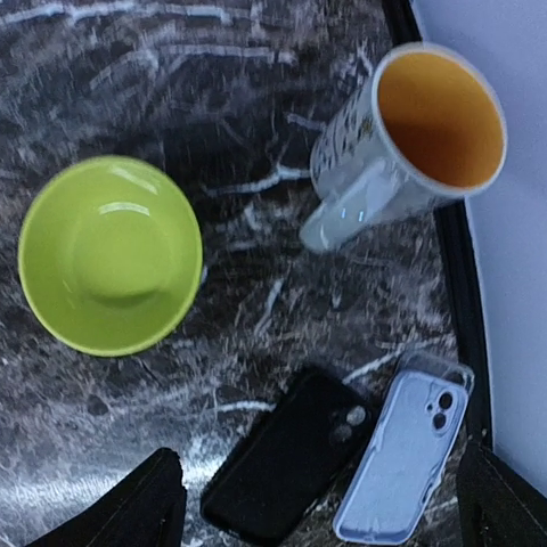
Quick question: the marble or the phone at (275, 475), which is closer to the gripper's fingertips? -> the phone
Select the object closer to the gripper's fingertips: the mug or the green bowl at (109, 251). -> the green bowl
